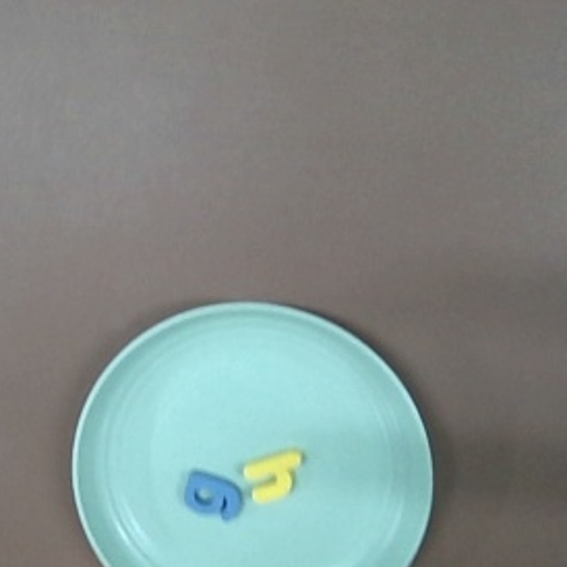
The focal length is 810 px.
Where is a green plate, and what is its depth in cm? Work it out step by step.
Pixel: (230, 383)
Edge pixels: (73, 473), (431, 473)
Span in the image = 431 - 73 = 358 px
Real span ≈ 19.9 cm
Depth = focal length · real span / span in the image = 810 · 19.9 / 358 = 45.0 cm
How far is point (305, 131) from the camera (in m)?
0.423
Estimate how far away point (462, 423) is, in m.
0.445
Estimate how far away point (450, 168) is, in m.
0.416
